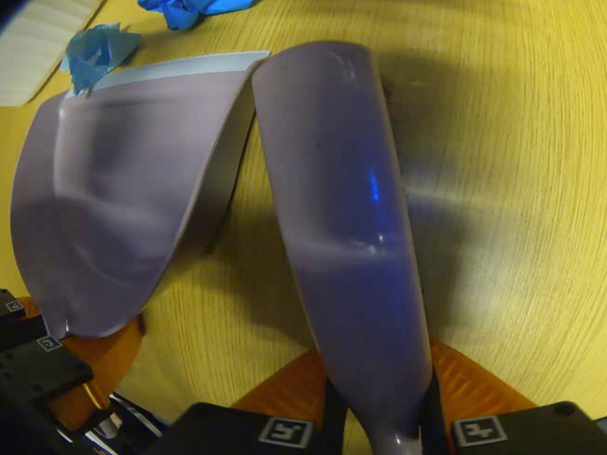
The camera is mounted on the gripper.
In the actual world, pixel <516, 198> is how far from pixel <559, 323>? Report lengths in centimeters. Digits only.
Answer: 11.2
How far away from the viewer does pixel <544, 61> sit? Report lengths in centimeters. Digits only.
Answer: 9.2
Depth to pixel <502, 221>, please. Report lengths in centimeters. Digits only.
Answer: 12.7
What's the camera's distance to pixel <505, 244>? Report lengths in centimeters. Digits only.
Answer: 12.9
Estimate how far from the lens pixel <559, 323> is. Report lengths in centimeters. Digits only.
Answer: 12.0
Kindly provide the distance between pixel <563, 164> and pixel <517, 213>. Report lengths in centimeters. Digits only.
Answer: 4.9
How far into the scene is pixel <563, 164>, counting from the camera? Report lengths in centimeters. Digits only.
Answer: 10.5
